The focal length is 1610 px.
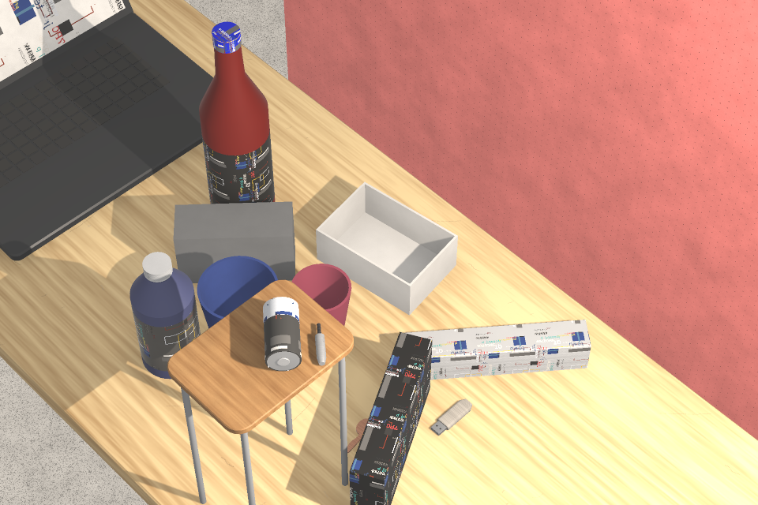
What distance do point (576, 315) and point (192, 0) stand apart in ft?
5.432

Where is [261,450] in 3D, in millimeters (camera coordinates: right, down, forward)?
(-125, 211, 1712)

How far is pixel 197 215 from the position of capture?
1.810 metres

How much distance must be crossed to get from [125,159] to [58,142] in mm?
89

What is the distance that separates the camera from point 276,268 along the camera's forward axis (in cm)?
183.6

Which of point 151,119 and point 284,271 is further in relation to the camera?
point 151,119

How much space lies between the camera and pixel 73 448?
2594 millimetres

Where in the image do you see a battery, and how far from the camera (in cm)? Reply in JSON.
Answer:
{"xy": [282, 334], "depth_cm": 145.3}

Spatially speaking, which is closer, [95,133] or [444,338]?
[444,338]

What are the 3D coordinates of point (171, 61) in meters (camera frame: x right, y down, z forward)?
(-0.265, -0.244, 2.059)

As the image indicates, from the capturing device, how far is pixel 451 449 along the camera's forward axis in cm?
171.4

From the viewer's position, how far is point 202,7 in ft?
10.632

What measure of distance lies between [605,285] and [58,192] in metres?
0.788

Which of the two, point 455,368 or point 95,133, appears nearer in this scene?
point 455,368

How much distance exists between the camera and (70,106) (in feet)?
6.587

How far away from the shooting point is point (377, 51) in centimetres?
236.2

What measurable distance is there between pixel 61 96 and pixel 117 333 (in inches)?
14.62

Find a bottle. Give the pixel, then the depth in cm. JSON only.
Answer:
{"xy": [235, 127], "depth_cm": 174.2}

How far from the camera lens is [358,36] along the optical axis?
2380 millimetres
